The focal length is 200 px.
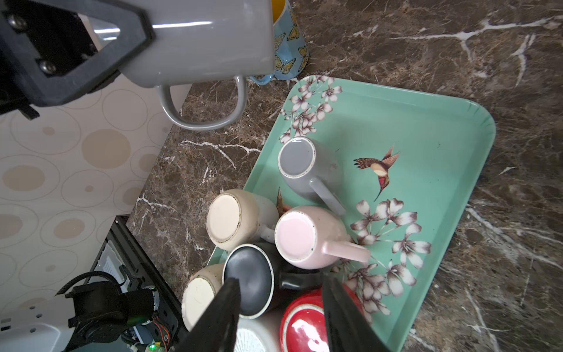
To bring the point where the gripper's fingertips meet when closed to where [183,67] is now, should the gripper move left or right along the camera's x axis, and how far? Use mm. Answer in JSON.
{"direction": "left", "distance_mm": 69}

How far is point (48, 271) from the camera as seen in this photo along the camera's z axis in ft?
1.738

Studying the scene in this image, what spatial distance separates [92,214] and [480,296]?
0.834 meters

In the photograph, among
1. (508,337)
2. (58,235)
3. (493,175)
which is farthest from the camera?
(58,235)

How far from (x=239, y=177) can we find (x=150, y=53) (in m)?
0.301

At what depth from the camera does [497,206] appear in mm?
230

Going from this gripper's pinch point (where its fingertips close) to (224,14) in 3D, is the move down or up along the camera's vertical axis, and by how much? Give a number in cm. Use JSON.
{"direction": "up", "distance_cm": 14.3}

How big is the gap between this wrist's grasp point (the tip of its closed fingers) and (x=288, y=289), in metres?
0.163

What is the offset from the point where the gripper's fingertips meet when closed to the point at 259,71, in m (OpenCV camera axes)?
(-0.016, -0.121, 0.049)

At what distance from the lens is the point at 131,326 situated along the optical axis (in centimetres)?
38.4

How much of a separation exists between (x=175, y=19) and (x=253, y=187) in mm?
290

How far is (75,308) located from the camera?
0.318m

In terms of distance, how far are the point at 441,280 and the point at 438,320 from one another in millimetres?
42

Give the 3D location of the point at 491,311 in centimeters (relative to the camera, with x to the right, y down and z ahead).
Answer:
(22.8, 13.8, 21.3)

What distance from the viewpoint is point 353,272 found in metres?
0.277

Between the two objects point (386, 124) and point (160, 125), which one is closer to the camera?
point (386, 124)

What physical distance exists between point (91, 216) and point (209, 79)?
661mm

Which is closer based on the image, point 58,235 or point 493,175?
point 493,175

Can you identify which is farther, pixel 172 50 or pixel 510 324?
pixel 510 324

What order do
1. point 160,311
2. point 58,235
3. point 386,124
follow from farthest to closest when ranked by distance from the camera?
point 58,235
point 160,311
point 386,124

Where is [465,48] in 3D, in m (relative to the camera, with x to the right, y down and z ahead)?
(0.270, -0.172, 0.286)

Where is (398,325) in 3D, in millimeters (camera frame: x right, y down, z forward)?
(144, 171, 239)

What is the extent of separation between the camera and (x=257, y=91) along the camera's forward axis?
1.508 feet

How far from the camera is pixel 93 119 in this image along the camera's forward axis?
19.49 inches

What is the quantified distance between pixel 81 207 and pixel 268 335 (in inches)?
24.37

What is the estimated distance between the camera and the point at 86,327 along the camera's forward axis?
312mm

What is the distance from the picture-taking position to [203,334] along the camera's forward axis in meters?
0.061
